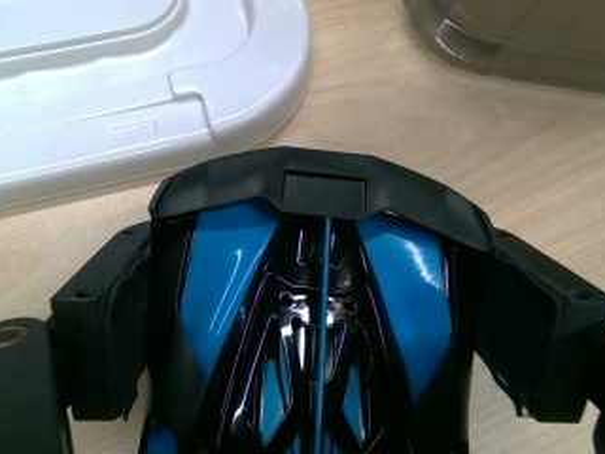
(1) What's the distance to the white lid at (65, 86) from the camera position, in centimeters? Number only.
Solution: 11.2
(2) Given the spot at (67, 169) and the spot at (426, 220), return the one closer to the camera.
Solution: spot at (426, 220)
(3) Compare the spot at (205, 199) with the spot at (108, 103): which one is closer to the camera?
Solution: spot at (205, 199)
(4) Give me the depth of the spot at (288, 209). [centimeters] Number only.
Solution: 7.3
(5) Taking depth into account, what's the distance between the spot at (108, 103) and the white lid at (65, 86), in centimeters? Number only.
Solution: 1.6
